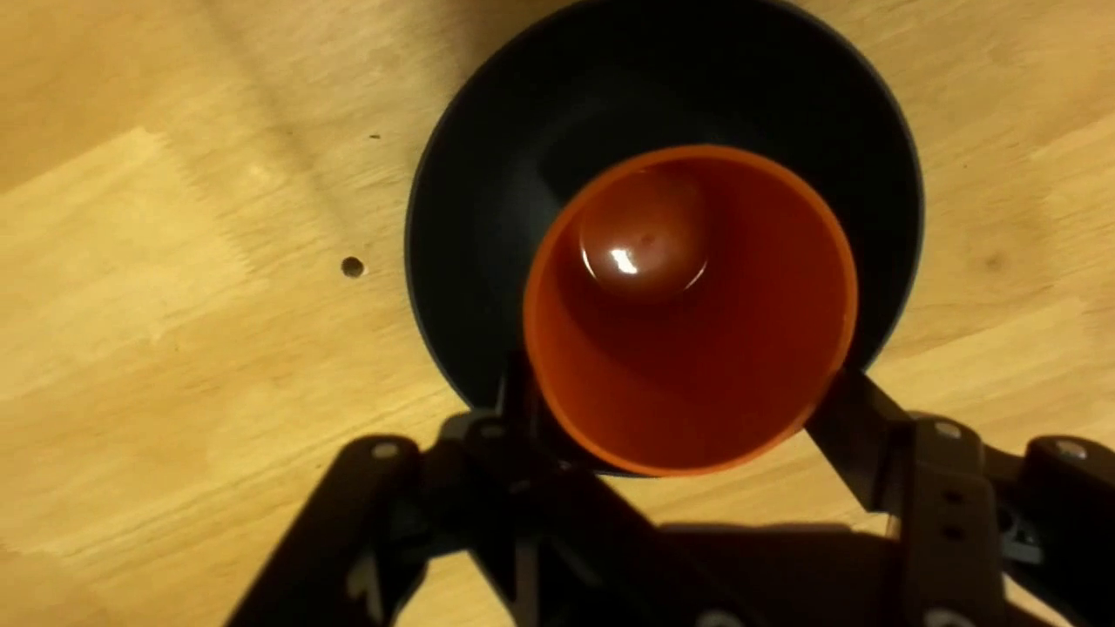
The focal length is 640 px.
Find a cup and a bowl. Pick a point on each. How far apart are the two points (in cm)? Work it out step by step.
Cup: pixel (697, 348), depth ≈ 20.1 cm
Bowl: pixel (488, 200), depth ≈ 24.2 cm
Offset across the image ≈ 8.9 cm
Depth offset = 24.2 − 20.1 = 4.1 cm
Distance = √(offset across the image² + depth offset²) = √(8.9² + 4.1²) = 9.8 cm
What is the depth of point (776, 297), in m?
0.178
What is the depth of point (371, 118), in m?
0.251
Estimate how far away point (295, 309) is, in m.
0.283
